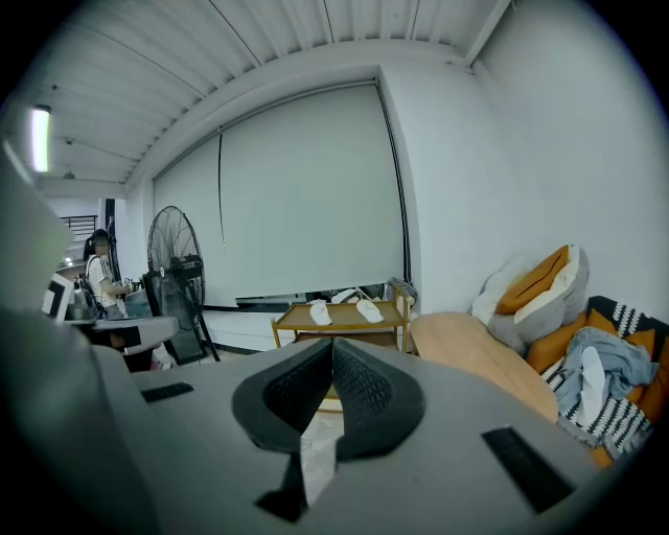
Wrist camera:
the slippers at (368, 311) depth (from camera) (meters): 0.78
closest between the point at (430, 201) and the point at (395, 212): point at (430, 201)
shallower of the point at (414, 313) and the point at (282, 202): point at (414, 313)
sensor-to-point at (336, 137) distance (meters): 1.13
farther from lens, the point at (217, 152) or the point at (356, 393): point at (217, 152)
